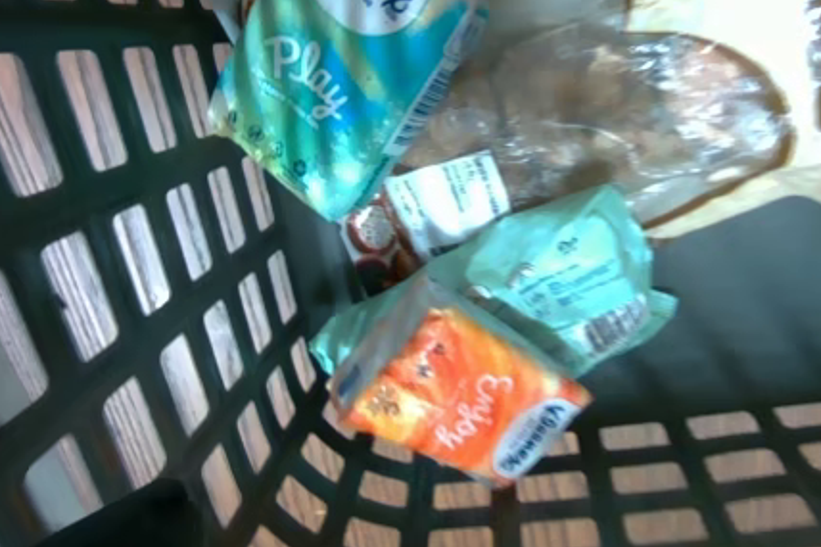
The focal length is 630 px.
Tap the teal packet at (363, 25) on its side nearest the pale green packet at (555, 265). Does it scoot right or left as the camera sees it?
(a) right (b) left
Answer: b
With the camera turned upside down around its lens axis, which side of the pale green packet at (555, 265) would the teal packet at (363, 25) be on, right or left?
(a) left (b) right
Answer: b
